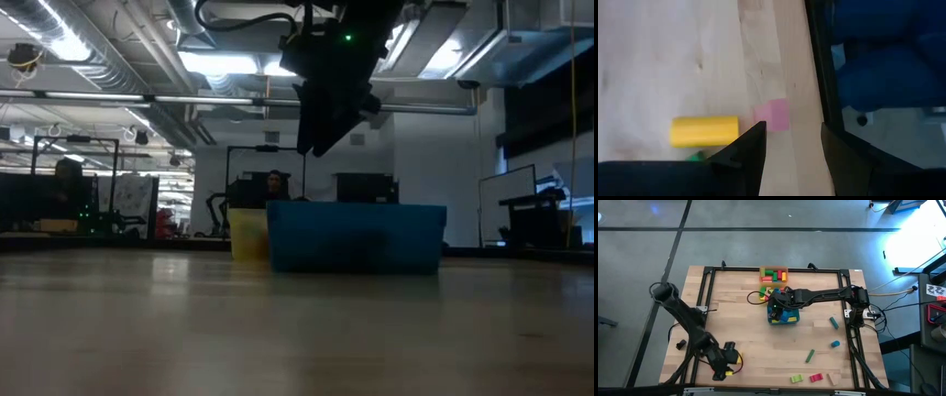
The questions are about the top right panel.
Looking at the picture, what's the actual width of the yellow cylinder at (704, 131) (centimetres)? 2.8 cm
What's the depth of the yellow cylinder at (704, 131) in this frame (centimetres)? 16.1 cm
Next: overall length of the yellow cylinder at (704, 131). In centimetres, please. 6.0 cm
